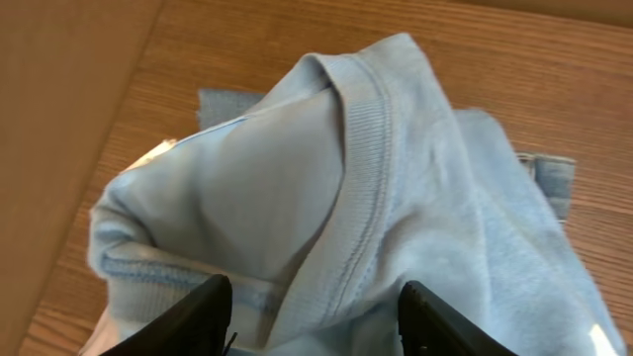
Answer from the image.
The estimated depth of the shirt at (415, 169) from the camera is 0.111 metres.
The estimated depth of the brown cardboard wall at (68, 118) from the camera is 0.271 metres.
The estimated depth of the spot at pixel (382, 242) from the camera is 0.102 metres.
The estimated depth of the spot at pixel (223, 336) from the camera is 0.089 metres.
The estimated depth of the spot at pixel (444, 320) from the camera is 0.067 metres.
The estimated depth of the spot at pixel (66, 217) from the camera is 0.293 metres.
